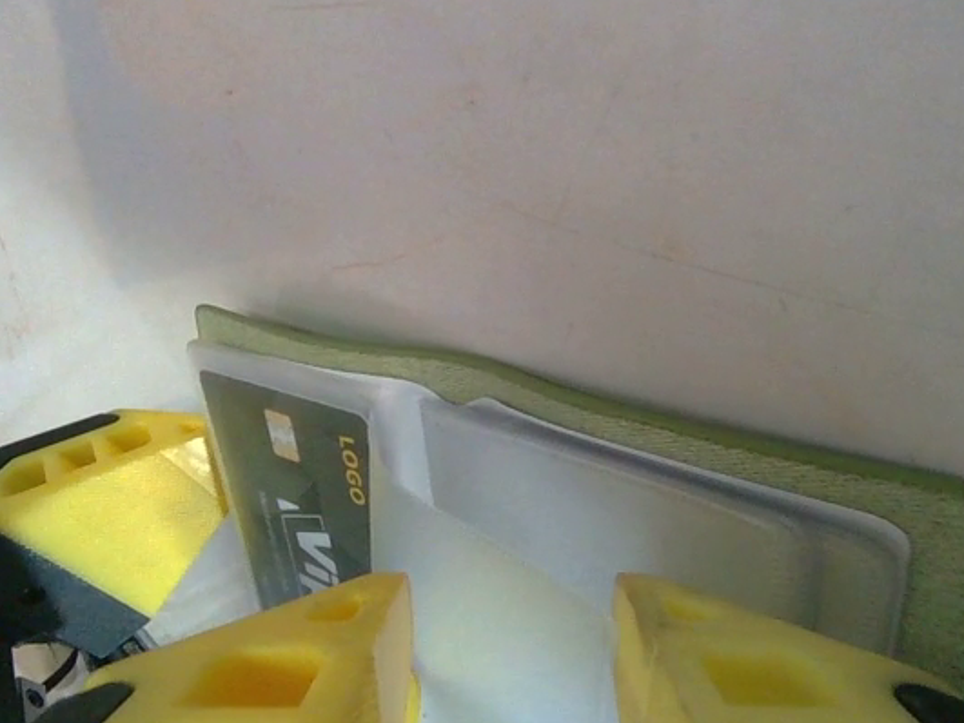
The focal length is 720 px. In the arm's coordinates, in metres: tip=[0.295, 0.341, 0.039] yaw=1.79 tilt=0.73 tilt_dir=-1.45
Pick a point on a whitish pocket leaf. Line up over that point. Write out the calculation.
Whitish pocket leaf: at (505, 642)
Where the gripper would land: (601, 534)
Gap right in the image ≈ -0.018 m
Gap up in the image ≈ -0.033 m
Image right, in the arm's axes = (cos(yaw), sin(yaw)) = (cos(1.79), sin(1.79)) = (-0.217, 0.976)
Image up, in the arm's axes = (-sin(yaw), cos(yaw)) = (-0.976, -0.217)
Move = gap right × image right + gap up × image up = -0.018 × (-0.217, 0.976) + (-0.033) × (-0.976, -0.217) = (0.036, -0.010) m
New position = tip + move = (0.295, 0.341) + (0.036, -0.010) = (0.331, 0.331) m
Distance to move = √(0.036² + (-0.010)²) = 0.037 m
Lined up before the move (within 0.02 m)? 0.037 ≥ 0.02, so no
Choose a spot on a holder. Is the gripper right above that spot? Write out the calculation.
Holder: at (741, 451)
Where the gripper would land: (601, 534)
Gap right in the image ≈ 0.018 m
Gap up in the image ≈ 0.021 m
Image right, in the arm's axes = (cos(yaw), sin(yaw)) = (cos(1.79), sin(1.79)) = (-0.217, 0.976)
Image up, in the arm's axes = (-sin(yaw), cos(yaw)) = (-0.976, -0.217)
Move = gap right × image right + gap up × image up = 0.018 × (-0.217, 0.976) + 0.021 × (-0.976, -0.217) = (-0.024, 0.013) m
New position = tip + move = (0.295, 0.341) + (-0.024, 0.013) = (0.271, 0.354) m
Distance to move = √((-0.024)² + 0.013²) = 0.027 m
Lined up (within 0.02 m)? 0.027 ≥ 0.02, so no
